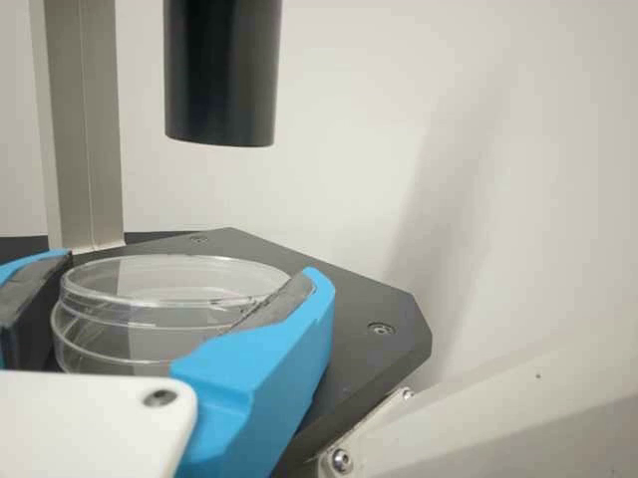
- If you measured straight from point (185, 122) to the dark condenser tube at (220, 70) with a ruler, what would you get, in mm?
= 23
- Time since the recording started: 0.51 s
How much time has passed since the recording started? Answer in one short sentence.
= 0.51 seconds have passed since the recording started.
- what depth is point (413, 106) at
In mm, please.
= 352
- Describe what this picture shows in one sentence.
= A gripper with blue fingers is around a clear round dish on a dark platform, with a black cylinder hanging above and a pale wall behind.
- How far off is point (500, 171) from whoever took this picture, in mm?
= 300
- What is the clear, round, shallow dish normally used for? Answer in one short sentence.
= It is normally used for growing or holding samples in a lab.
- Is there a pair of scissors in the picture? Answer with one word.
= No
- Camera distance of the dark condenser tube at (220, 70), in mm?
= 157
